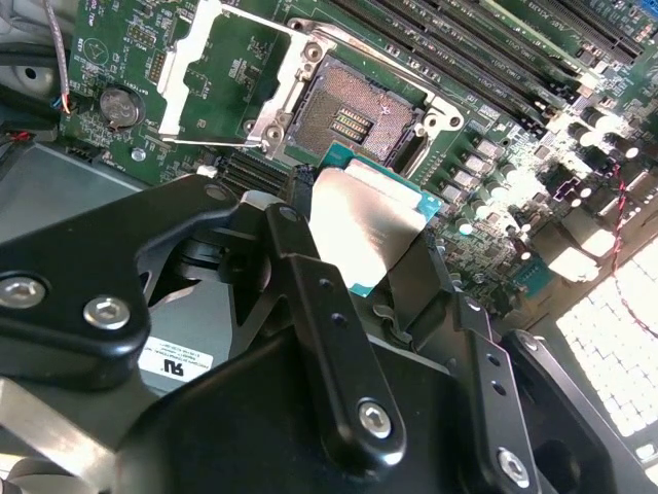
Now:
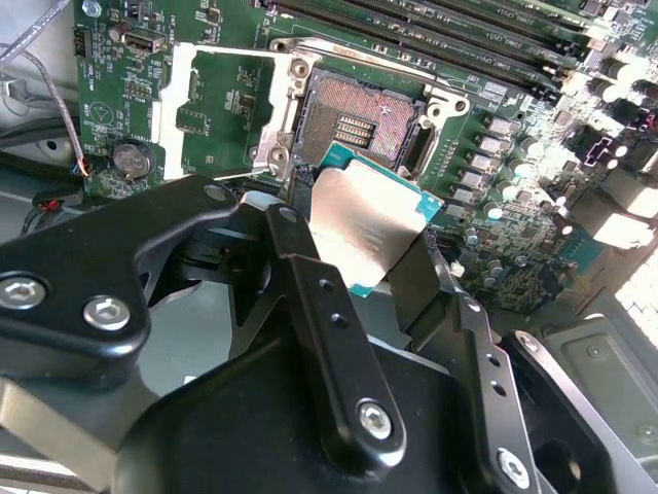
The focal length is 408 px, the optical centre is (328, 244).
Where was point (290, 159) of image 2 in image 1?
[284, 139]
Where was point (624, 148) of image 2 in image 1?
[588, 190]
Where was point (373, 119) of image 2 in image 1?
[372, 117]
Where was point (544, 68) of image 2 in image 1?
[536, 103]
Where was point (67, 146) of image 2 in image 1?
[48, 78]
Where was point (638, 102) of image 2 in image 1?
[607, 151]
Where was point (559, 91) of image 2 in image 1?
[545, 126]
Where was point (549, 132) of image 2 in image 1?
[528, 163]
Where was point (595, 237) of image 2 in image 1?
[550, 266]
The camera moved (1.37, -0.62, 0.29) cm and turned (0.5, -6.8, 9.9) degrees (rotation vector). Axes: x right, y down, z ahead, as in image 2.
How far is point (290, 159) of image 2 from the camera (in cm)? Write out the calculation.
Same point in image 1: (284, 139)
Lens distortion: small
With the camera's turn undone = (284, 139) rotated by (-0.5, 6.8, -9.9) degrees = (316, 148)
Disparity in x = 316 - 290 = 26 px
Pixels from centre = 316 - 328 = -12 px
Depth = (focal length · move right - pixels from centre · move ahead) / disparity = (408 · 1.37 - (-12) · 0.29) / 26 = (558.96 - (-3.48)) / 26 = 562.44 / 26 = 21.6 cm
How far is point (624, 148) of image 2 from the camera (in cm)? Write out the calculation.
Same point in image 1: (588, 190)
Lens distortion: small
With the camera's turn undone = (588, 190) rotated by (-0.5, 6.8, -9.9) degrees = (647, 137)
Disparity in x = 647 - 624 = 23 px
Pixels from centre = 647 - 328 = 319 px
Depth = (focal length · move right - pixels from centre · move ahead) / disparity = (408 · 1.37 - 319 · 0.29) / 23 = (558.96 - 92.51) / 23 = 466.45 / 23 = 20.3 cm
